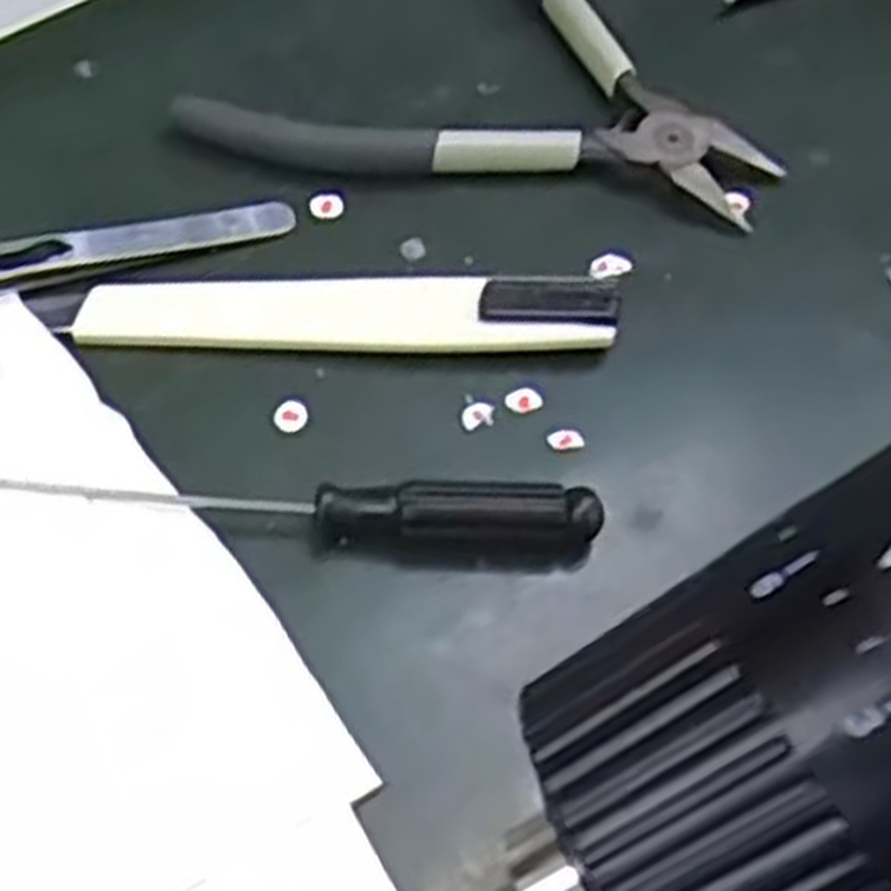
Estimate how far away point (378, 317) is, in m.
0.293
